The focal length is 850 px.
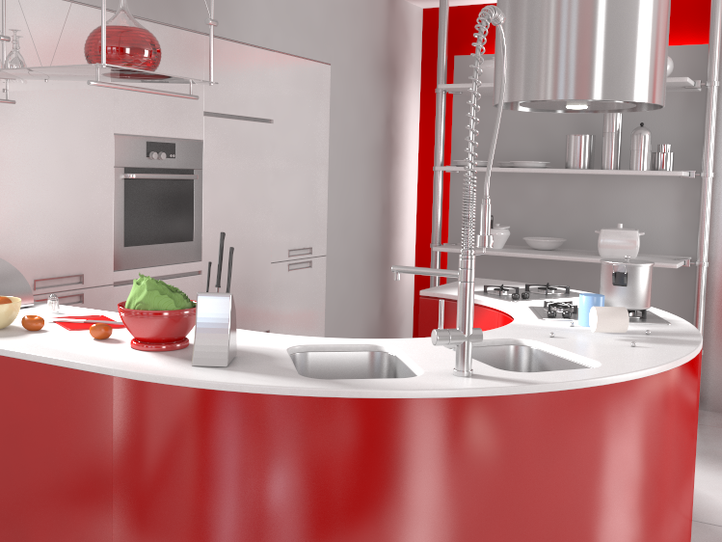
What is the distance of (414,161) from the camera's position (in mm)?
6322

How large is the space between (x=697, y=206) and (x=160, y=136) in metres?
3.23

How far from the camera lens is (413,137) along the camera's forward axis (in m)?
6.26

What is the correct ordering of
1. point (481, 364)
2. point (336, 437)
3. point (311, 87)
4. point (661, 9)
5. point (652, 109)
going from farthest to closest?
point (311, 87)
point (652, 109)
point (661, 9)
point (481, 364)
point (336, 437)

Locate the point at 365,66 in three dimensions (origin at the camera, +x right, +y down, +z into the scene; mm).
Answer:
(31, -1341, 5555)

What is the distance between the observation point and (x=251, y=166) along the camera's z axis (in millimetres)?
4545

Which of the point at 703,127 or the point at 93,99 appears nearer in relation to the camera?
the point at 93,99

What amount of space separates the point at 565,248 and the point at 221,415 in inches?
157

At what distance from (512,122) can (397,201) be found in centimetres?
99

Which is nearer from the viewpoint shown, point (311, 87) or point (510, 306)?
point (510, 306)

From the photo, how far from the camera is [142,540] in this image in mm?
2111

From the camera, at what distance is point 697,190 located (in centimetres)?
517

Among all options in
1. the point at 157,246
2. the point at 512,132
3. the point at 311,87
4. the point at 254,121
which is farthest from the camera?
the point at 512,132

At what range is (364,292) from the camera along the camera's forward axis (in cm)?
579

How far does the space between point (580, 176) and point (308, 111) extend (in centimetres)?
183

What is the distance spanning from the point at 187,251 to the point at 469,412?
8.03 ft

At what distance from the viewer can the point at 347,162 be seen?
17.9 feet

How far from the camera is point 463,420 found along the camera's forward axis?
2.00 metres

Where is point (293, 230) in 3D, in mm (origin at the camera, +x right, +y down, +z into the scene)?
(-392, -233, 4956)

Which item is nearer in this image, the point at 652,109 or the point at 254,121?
the point at 652,109

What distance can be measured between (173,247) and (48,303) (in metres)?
1.24

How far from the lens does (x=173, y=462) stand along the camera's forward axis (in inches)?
80.8

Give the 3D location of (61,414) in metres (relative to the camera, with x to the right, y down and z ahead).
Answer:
(-0.77, 0.37, 2.21)
